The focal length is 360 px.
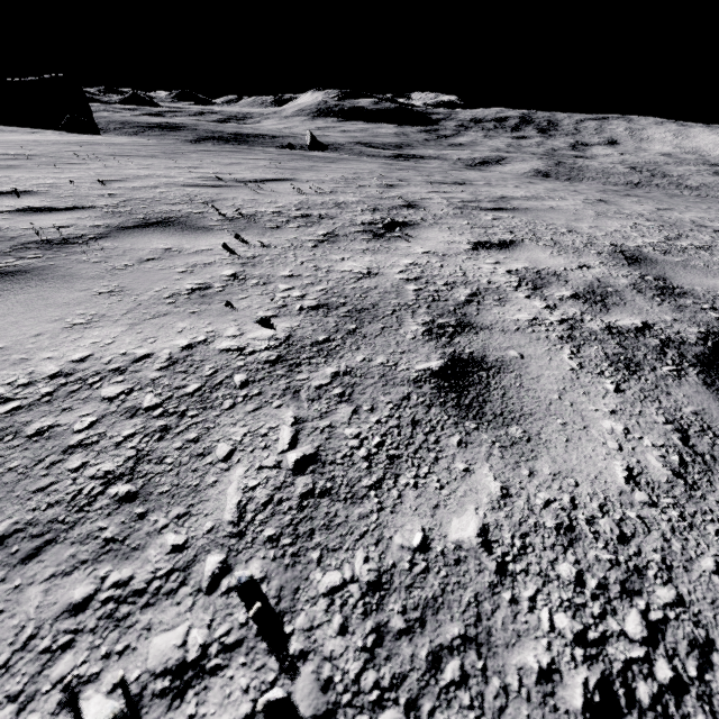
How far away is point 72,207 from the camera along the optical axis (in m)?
3.47

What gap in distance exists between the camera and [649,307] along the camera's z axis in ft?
6.77

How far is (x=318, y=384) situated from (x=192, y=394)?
410 millimetres

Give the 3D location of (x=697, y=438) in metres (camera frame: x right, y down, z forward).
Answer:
(1.05, 0.25, 1.12)

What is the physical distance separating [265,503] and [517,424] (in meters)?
0.79

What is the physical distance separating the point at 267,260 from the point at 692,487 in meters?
2.36

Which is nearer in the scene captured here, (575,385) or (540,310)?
(575,385)

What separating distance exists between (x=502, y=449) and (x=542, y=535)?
0.26 metres

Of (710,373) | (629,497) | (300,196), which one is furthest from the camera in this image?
(300,196)

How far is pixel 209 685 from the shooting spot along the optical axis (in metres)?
0.58

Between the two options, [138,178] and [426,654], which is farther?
[138,178]

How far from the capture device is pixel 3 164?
20.4 ft

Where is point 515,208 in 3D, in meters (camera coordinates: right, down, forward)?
(2.32, -2.25, 5.35)

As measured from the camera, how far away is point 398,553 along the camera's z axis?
0.78 meters

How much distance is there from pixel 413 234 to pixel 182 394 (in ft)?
9.24

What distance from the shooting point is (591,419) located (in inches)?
46.0

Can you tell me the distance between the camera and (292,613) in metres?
0.67

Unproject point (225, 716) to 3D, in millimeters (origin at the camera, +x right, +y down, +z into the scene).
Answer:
(-207, 549, 553)

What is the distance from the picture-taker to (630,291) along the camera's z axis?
7.51ft

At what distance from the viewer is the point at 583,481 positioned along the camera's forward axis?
3.15 feet

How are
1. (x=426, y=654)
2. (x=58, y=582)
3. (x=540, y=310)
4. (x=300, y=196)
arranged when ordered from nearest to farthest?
1. (x=426, y=654)
2. (x=58, y=582)
3. (x=540, y=310)
4. (x=300, y=196)

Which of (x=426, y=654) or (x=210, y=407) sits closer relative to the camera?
(x=426, y=654)

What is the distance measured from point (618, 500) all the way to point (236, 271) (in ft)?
7.00
